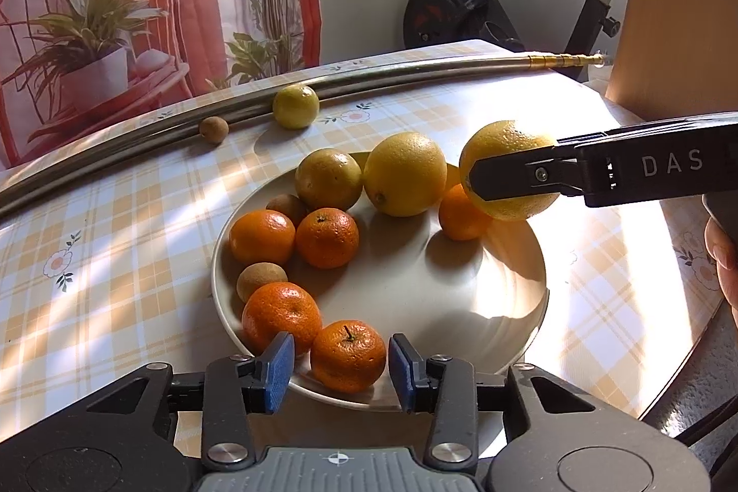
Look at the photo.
the mandarin seen at (276, 307)/the plate seen at (471, 300) closer to camera ... The mandarin.
estimated width of the lemon seen at (406, 169) ... 5 centimetres.
